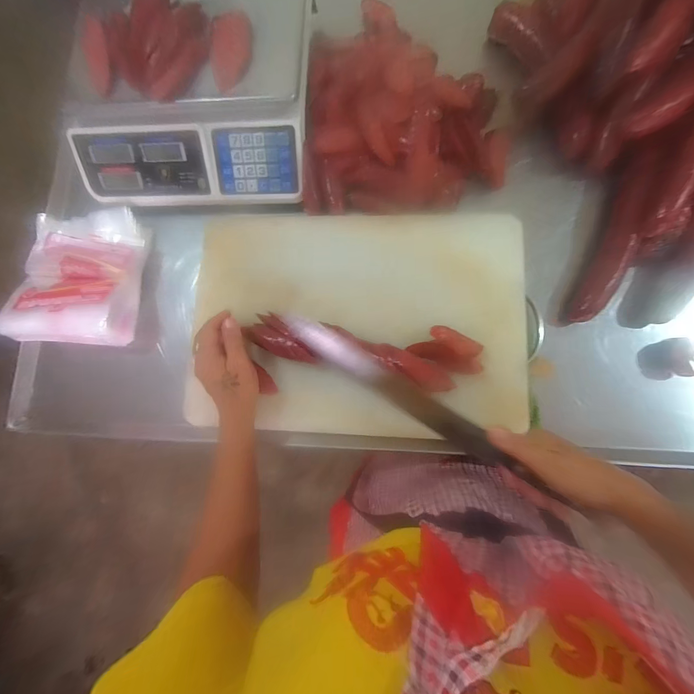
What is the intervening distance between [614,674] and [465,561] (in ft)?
0.297

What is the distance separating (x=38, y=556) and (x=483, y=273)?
2.032 m

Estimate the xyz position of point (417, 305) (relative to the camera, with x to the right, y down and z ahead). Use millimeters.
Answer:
(91, -55, 399)

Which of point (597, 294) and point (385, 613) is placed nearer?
point (385, 613)

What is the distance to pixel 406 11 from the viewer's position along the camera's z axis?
1055 millimetres

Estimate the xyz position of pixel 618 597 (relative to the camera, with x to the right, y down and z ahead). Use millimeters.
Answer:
(150, 138, 169)

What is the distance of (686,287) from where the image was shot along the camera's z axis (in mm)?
382

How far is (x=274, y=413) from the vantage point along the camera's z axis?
1.285 ft

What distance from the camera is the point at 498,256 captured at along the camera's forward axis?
15.91 inches

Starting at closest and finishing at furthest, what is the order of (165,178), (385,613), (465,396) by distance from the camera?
(385,613) → (465,396) → (165,178)

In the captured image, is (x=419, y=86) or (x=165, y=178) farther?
(x=165, y=178)

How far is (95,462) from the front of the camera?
4.433 ft

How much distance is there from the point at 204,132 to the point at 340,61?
21.8 cm

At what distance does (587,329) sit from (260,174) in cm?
49.6

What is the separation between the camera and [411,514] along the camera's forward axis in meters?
0.349

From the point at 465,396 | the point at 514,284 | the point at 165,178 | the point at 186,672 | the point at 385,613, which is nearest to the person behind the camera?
the point at 385,613

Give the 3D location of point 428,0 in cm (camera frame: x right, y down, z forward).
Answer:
(26.9, -115.1, 101.8)

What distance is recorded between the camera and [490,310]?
39.2cm

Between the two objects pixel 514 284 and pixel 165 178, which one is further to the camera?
pixel 165 178

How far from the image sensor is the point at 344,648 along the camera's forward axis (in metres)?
0.171

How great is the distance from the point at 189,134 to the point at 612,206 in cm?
57.8

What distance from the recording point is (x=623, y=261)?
0.380 m

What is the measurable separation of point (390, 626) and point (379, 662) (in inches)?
0.68
